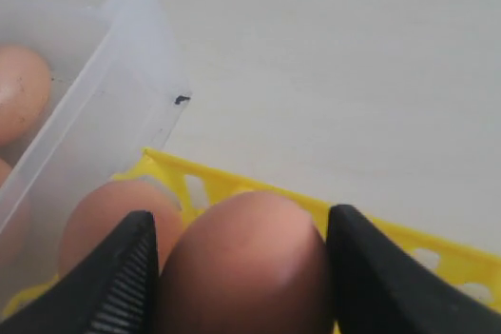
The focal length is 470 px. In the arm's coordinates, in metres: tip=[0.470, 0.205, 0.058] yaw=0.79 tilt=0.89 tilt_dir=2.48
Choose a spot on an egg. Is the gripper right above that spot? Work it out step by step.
Egg: pixel (245, 292)
Spot straight below the gripper: (240, 244)
Error right in the image ≈ 0.003 m
Error up in the image ≈ -0.016 m
Image right, in the arm's axes = (cos(yaw), sin(yaw)) = (cos(0.79), sin(0.79)) = (0.704, 0.710)
Image up, in the arm's axes = (-sin(yaw), cos(yaw)) = (-0.710, 0.704)
Move = error right × image right + error up × image up = 0.003 × (0.704, 0.710) + (-0.016) × (-0.710, 0.704) = (0.013, -0.009) m
New position = tip + move = (0.470, 0.205) + (0.013, -0.009) = (0.483, 0.196) m
Distance to move = √(0.013² + (-0.009)²) = 0.016 m
Lined up (within 0.02 m)? 0.016 < 0.02, so yes
